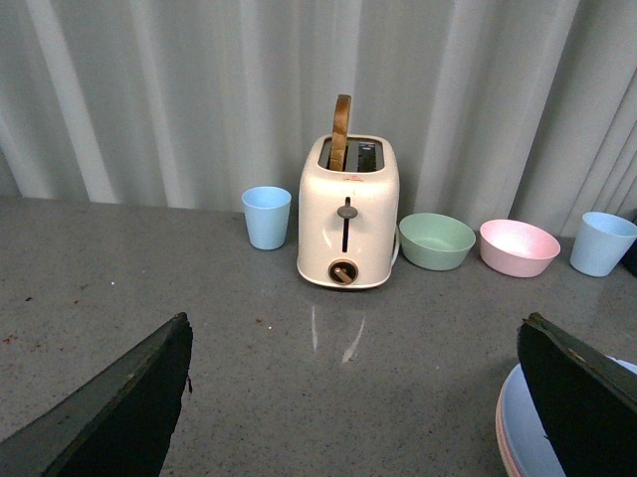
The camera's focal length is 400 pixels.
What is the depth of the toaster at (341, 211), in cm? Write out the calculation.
Actual size ≈ 12.4 cm
Edge pixels: (298, 210), (397, 213)
Size in the image = √((397 − 298)² + (213 − 210)²) = 99 px
Depth = focal length × actual size ÷ size in the image = 400 × 12.4 ÷ 99 = 50.1 cm
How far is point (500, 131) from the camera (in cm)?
62.1
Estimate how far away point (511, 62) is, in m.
0.575
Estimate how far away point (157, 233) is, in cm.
68.8
